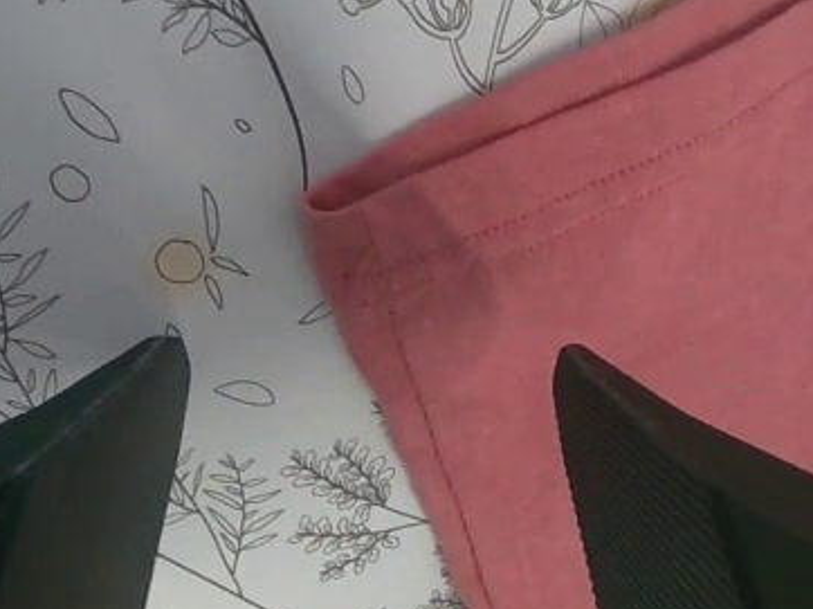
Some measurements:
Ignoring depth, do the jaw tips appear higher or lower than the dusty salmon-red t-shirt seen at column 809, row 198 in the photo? The jaw tips are lower in the photo.
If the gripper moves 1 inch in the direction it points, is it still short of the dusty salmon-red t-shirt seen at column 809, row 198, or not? Yes.
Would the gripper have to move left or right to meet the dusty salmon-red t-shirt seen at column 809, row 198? Easy: right.
